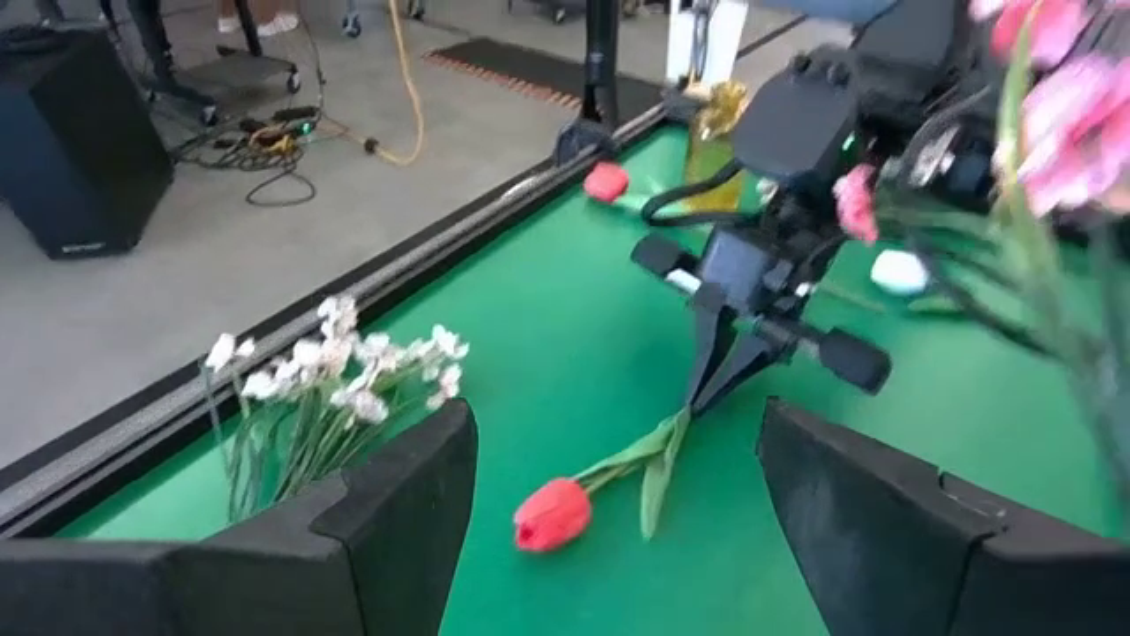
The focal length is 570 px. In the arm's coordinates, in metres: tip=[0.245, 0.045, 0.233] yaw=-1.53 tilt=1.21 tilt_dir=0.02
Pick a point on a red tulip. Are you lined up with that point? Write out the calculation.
Red tulip: at (551, 513)
Going straight down, the gripper lands: below the image
Gap right in the image ≈ -0.008 m
Gap up in the image ≈ 0.108 m
Image right, in the arm's axes = (cos(yaw), sin(yaw)) = (cos(-1.53), sin(-1.53)) = (0.041, -0.999)
Image up, in the arm's axes = (-sin(yaw), cos(yaw)) = (0.999, 0.041)
Move = gap right × image right + gap up × image up = -0.008 × (0.041, -0.999) + 0.108 × (0.999, 0.041) = (0.108, 0.012) m
New position = tip + move = (0.245, 0.045) + (0.108, 0.012) = (0.353, 0.057) m
Distance to move = √(0.108² + 0.012²) = 0.109 m
Lined up (within 0.02 m)? 0.109 ≥ 0.02, so no
